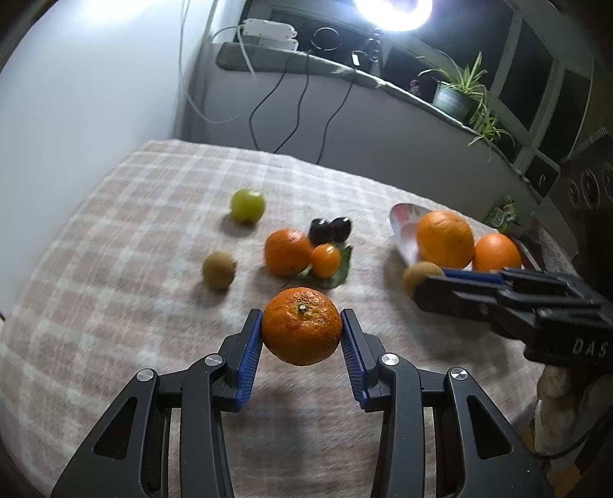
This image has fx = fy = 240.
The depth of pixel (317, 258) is 7.3 inches.
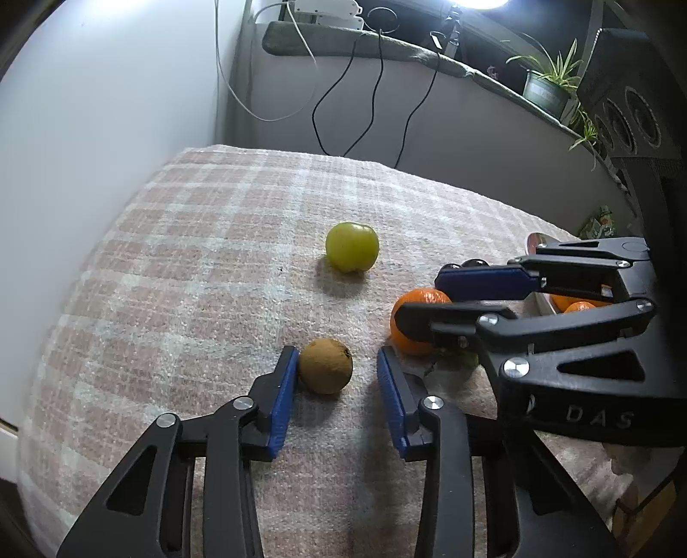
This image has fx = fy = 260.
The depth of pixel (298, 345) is 5.0 inches.
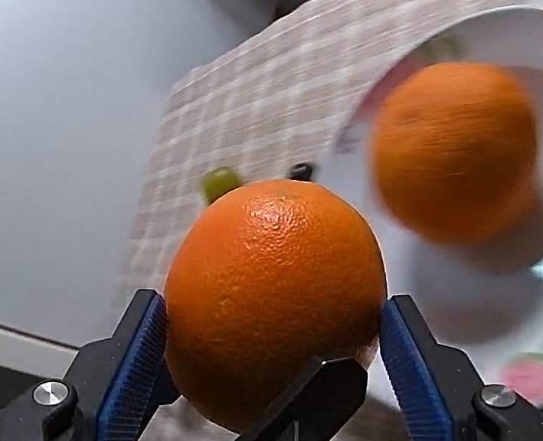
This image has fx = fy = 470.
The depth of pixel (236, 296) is 4.3 inches.
